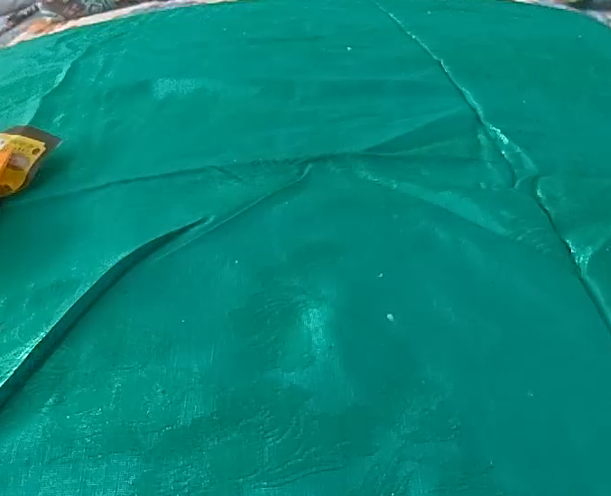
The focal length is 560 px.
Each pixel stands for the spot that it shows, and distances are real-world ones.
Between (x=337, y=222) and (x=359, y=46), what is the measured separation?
0.21 meters

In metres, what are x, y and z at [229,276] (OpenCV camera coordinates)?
(-0.024, 0.009, 0.180)

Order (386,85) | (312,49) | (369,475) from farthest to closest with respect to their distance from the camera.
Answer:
(312,49), (386,85), (369,475)

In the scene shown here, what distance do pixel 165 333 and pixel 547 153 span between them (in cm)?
18.9

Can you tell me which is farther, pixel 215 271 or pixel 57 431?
pixel 215 271

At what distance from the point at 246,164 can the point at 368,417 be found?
0.442 feet

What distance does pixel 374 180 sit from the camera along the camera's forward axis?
0.730 feet

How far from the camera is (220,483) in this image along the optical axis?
122mm

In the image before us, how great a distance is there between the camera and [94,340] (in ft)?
0.53

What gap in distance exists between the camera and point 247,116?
27.7cm

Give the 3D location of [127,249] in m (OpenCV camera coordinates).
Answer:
(-0.064, -0.001, 0.195)

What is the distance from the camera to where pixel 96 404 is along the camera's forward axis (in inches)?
5.58

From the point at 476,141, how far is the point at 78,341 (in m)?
0.19

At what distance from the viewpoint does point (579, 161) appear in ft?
0.79

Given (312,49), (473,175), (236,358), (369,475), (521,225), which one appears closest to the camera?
(369,475)

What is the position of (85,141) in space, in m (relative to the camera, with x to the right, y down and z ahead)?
(-0.114, -0.061, 0.274)

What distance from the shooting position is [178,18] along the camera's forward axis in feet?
1.53

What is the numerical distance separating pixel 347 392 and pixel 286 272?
0.168ft

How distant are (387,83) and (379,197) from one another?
124mm

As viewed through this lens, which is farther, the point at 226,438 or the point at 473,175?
the point at 473,175

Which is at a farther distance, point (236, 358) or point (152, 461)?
point (236, 358)

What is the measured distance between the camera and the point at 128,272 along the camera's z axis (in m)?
0.18

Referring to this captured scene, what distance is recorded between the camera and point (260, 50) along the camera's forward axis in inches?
14.44
